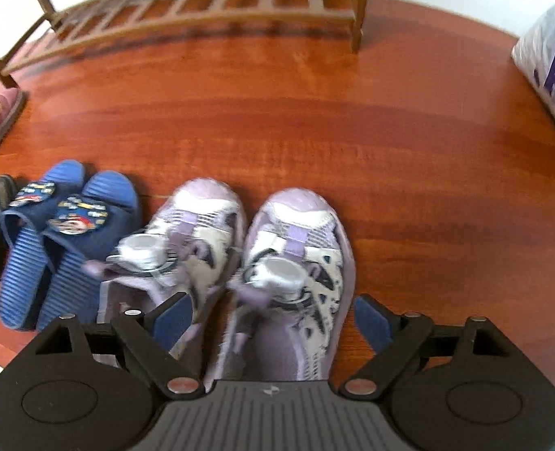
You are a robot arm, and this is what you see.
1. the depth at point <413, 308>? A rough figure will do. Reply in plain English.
Looks like 0.23 m.
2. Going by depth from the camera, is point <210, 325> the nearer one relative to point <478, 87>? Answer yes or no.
Yes
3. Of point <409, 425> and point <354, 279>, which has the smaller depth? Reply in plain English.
Should be point <409, 425>.
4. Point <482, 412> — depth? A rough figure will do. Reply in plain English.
Point <482, 412> sits about 0.04 m away.
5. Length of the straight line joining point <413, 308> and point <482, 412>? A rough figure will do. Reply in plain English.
Around 0.21 m, point to point.
